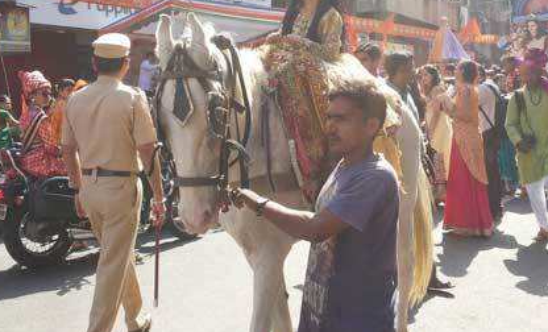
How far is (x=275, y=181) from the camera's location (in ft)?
10.7

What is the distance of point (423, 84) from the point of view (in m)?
8.92

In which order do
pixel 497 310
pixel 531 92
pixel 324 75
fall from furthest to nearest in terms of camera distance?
pixel 531 92, pixel 497 310, pixel 324 75

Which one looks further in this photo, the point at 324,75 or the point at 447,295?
the point at 447,295

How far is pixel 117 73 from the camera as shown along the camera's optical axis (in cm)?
424

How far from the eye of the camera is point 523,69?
7.40m

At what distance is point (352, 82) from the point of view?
2268 millimetres

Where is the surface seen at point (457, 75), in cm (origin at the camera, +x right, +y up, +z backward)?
(206, 101, -752)

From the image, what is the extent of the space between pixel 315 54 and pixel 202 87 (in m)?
0.84

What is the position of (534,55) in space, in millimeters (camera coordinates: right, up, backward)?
(2847, 1204, -7344)

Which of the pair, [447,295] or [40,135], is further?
[40,135]

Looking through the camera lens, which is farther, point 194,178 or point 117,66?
point 117,66

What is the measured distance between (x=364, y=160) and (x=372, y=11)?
29.9 m

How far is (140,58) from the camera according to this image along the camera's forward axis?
16668 mm

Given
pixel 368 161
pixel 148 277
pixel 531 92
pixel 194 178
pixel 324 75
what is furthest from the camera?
pixel 531 92

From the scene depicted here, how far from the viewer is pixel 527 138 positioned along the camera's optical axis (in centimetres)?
742

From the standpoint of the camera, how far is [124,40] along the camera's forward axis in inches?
169

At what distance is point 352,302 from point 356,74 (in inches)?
58.4

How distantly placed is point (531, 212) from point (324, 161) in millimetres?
6923

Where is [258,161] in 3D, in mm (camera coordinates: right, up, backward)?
(-72, 22, -3224)

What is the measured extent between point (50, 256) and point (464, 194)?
453cm

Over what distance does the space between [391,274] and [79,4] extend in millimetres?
15779

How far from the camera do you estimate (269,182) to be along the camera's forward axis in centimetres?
324
